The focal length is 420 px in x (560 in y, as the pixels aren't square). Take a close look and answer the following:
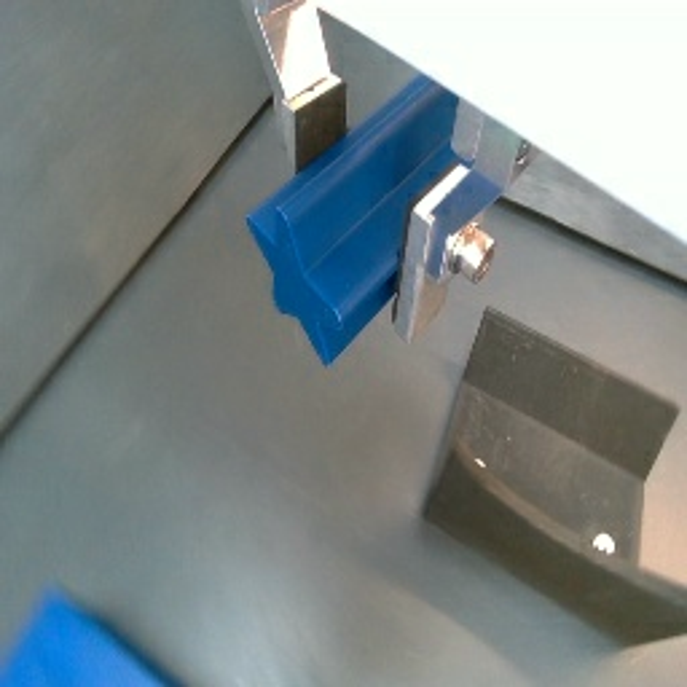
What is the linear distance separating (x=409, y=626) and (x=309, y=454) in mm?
94

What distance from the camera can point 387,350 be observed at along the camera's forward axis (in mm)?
304

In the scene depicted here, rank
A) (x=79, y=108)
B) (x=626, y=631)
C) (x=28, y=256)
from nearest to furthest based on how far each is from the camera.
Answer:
(x=626, y=631), (x=28, y=256), (x=79, y=108)

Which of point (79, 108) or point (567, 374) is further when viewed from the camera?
point (79, 108)

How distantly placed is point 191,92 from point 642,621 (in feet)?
1.344

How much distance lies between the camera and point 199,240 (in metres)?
0.346

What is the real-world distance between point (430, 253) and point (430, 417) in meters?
0.184

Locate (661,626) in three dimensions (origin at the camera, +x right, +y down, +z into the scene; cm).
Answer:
(15.2, 9.8, 19.4)

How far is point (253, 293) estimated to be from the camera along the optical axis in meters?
0.323

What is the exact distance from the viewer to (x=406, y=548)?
9.68 inches

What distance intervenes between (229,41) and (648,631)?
0.444 metres

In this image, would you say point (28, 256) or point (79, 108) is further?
point (79, 108)

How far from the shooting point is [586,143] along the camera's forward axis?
0.208 ft

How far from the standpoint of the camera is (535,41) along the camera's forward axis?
64 millimetres

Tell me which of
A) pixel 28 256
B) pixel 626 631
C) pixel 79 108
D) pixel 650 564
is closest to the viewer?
pixel 626 631

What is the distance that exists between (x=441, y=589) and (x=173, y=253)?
26.9cm

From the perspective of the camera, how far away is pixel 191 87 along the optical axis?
1.178ft

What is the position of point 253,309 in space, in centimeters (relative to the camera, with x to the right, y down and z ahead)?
(-6.2, -2.1, 31.6)

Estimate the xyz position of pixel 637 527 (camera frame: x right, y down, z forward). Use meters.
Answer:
(0.179, 0.081, 0.247)

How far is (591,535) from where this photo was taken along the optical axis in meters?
0.244

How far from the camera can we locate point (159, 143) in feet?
1.109

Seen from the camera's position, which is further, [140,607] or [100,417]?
[100,417]

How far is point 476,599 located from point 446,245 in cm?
18.5
